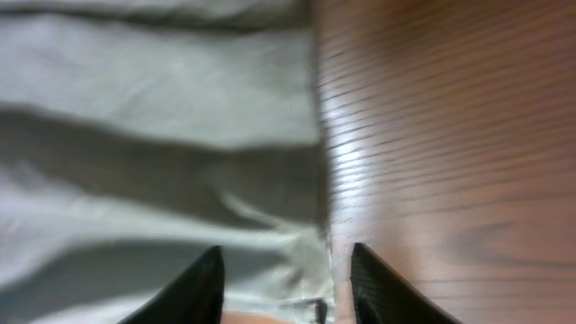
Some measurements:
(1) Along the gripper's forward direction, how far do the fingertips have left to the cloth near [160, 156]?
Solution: About 8.7 cm along the axis.
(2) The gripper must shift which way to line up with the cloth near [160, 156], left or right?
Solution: Left for the cloth near [160, 156].
